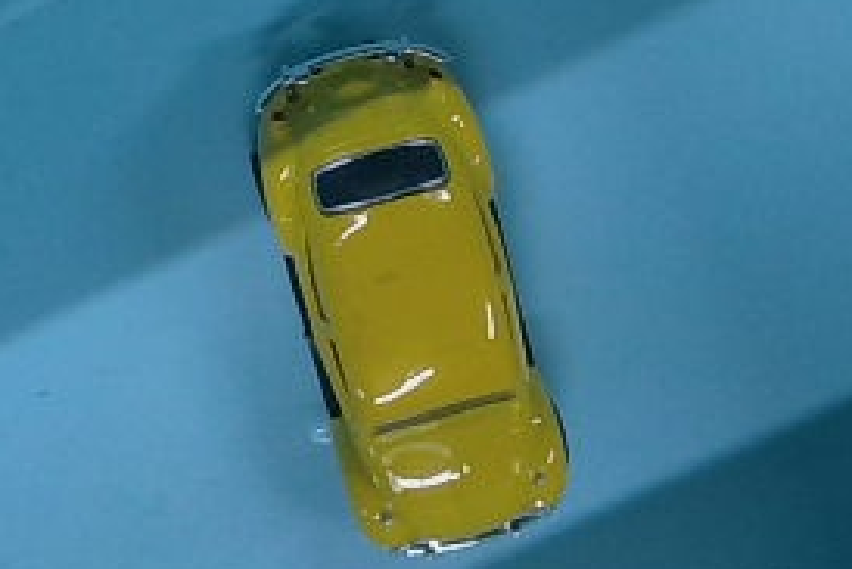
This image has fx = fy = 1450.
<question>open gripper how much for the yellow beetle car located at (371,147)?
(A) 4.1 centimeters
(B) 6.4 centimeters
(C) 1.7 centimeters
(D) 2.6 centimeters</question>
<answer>A</answer>
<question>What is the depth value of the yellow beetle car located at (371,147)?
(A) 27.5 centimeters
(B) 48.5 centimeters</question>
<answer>A</answer>
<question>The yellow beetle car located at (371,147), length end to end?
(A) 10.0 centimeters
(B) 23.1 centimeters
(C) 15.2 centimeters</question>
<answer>A</answer>
